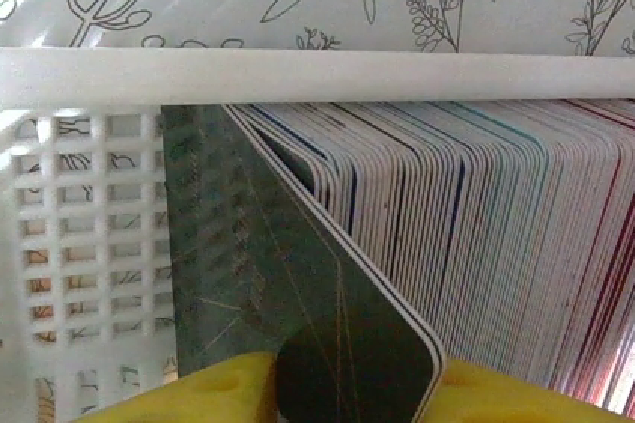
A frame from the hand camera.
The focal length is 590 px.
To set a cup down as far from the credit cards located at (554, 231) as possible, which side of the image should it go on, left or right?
left
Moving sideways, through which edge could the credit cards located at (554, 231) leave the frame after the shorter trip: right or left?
right
